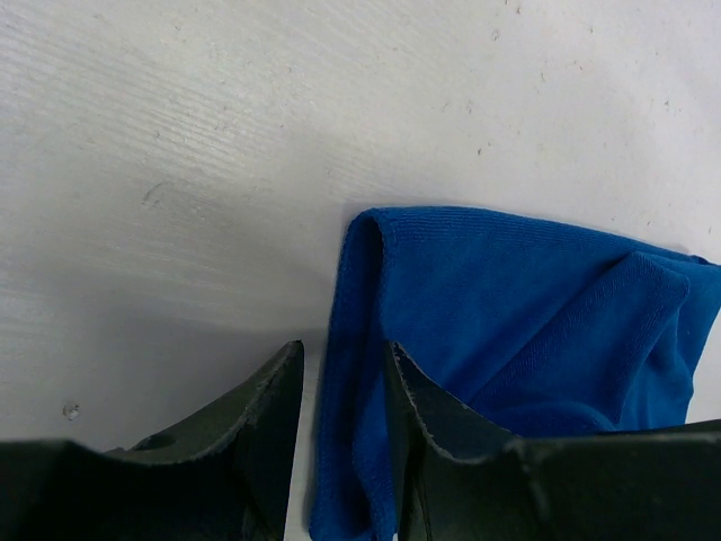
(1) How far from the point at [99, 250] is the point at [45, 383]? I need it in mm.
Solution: 37
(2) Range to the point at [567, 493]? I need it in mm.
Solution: 31
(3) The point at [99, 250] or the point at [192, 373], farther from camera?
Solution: point at [192, 373]
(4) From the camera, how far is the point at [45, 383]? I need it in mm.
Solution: 112
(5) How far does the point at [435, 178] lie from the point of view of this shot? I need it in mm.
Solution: 170
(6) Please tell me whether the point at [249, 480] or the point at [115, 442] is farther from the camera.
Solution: point at [115, 442]
